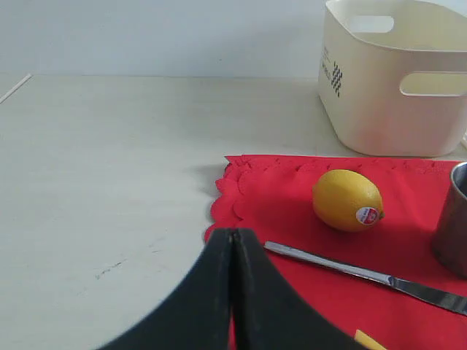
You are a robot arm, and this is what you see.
gripper advance to level with the knife @ (x=365, y=274): 15.2 cm.
the cream bin @ (x=394, y=81) left/right from fingers: 17.5 cm to the right.
the knife @ (x=365, y=274) L/R: Right.
camera range to the cream bin @ (x=394, y=81): 39.5 cm.
